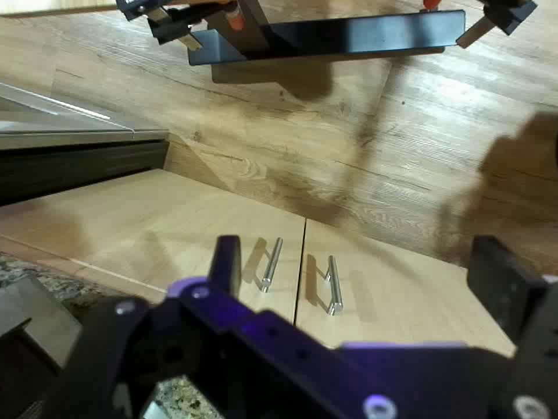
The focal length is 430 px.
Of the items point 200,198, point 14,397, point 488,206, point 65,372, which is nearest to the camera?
point 65,372

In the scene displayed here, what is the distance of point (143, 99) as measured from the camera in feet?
3.676

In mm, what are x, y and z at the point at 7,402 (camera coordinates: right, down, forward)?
(-165, 118, 258)

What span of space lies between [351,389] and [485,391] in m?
0.030

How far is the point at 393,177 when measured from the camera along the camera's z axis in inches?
43.60

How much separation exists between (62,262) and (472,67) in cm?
99.4

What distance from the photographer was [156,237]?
609 millimetres

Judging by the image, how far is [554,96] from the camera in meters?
1.036

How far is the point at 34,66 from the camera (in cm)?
112.7

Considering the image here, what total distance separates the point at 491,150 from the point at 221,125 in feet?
2.265

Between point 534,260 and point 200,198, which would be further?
point 534,260

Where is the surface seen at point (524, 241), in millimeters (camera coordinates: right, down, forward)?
(638, 82, 1112)

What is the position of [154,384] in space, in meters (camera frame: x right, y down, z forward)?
(-0.034, 0.047, 0.115)

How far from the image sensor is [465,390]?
84mm

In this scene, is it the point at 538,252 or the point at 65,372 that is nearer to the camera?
the point at 65,372

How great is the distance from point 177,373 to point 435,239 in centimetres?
110.4

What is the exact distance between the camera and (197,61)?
1028mm

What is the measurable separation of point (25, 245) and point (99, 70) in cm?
79.9

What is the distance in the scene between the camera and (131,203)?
2.404 ft

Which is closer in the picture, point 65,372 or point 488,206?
point 65,372

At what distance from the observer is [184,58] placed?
3.578 ft

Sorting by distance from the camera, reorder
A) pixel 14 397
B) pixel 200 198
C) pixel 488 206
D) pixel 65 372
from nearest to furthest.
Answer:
pixel 65 372, pixel 14 397, pixel 200 198, pixel 488 206
